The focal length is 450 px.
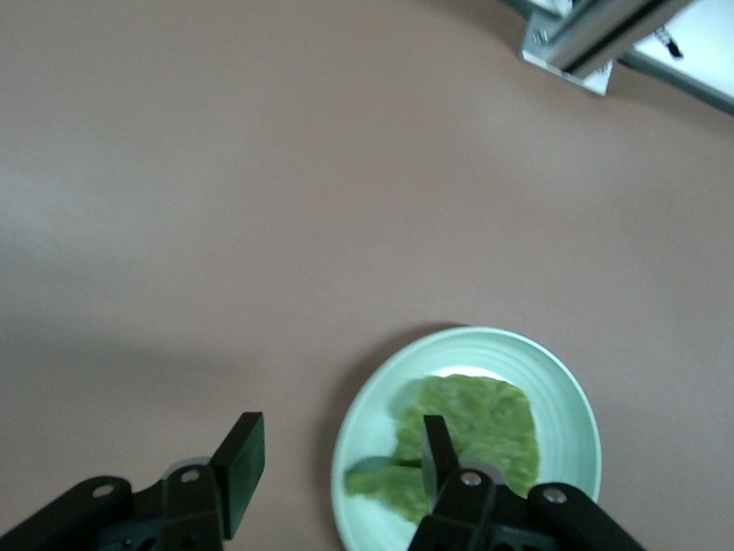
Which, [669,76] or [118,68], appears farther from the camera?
[669,76]

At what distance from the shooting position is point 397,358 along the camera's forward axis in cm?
29.7

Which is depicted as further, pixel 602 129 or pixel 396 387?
pixel 602 129

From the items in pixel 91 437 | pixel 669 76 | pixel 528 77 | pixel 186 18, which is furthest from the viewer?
pixel 669 76

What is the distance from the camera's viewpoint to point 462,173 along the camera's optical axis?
33.3 cm

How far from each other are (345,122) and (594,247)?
0.717ft

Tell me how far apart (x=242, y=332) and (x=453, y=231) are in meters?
0.165

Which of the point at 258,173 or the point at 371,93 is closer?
the point at 258,173

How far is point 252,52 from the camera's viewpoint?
30.3cm

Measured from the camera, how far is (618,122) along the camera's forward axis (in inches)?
14.47

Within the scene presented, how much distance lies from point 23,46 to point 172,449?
0.264 metres

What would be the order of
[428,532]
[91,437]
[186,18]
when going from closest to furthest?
[428,532]
[91,437]
[186,18]

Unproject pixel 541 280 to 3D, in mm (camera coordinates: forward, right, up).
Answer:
(342, 132, 0)

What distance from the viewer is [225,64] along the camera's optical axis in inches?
11.74

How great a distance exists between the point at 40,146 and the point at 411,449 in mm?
303

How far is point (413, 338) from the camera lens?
317 millimetres

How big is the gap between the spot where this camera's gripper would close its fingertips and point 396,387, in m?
0.142

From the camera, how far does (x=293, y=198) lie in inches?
11.92

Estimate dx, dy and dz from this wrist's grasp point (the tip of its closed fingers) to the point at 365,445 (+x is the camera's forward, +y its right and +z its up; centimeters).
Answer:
(13.3, 0.7, -4.8)

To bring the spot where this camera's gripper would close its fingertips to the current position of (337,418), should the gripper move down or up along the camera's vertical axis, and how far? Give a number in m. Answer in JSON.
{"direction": "down", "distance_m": 0.031}

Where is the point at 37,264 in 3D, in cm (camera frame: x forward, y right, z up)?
(26.5, -20.1, 1.0)

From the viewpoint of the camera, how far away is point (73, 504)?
10.0 cm

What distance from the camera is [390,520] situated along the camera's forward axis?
11.69 inches

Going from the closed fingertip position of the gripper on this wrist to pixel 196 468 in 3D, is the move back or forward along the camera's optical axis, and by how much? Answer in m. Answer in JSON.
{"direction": "back", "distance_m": 0.048}

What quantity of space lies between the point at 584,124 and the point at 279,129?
244 millimetres

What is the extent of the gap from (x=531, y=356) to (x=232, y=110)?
0.878 ft

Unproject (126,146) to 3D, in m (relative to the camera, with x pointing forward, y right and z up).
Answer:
(0.281, -0.155, 0.085)
